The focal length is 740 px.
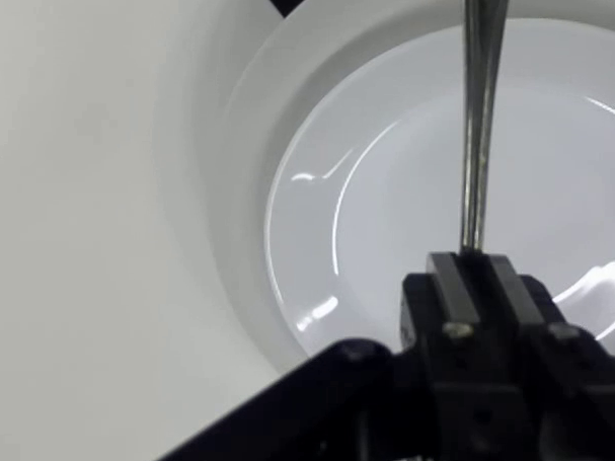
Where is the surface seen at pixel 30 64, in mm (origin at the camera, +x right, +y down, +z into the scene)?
(-112, -68, 306)

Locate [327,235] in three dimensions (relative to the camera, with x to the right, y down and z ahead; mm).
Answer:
(8, 2, 293)

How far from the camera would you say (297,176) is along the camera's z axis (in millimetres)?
278

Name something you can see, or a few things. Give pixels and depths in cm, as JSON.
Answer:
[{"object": "smaller white plate", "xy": [578, 156], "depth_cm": 26.3}, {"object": "metal fork", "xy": [483, 56], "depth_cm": 16.2}]

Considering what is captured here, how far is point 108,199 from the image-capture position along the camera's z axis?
13.03 inches

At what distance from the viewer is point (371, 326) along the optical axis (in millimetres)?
313

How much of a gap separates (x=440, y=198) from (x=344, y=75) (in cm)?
6.1

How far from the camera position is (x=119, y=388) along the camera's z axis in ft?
1.278

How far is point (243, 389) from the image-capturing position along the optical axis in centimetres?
37.4

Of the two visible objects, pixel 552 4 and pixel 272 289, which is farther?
pixel 272 289

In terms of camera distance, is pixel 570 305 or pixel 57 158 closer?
pixel 570 305

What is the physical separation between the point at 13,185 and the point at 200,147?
0.092m

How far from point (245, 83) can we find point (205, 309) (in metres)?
0.128

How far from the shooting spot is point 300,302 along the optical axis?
31.0cm

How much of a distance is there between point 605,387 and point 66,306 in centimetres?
30.8

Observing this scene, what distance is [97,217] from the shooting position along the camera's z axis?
13.28 inches

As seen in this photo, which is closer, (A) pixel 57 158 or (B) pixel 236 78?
(B) pixel 236 78

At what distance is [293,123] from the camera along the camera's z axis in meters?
0.271
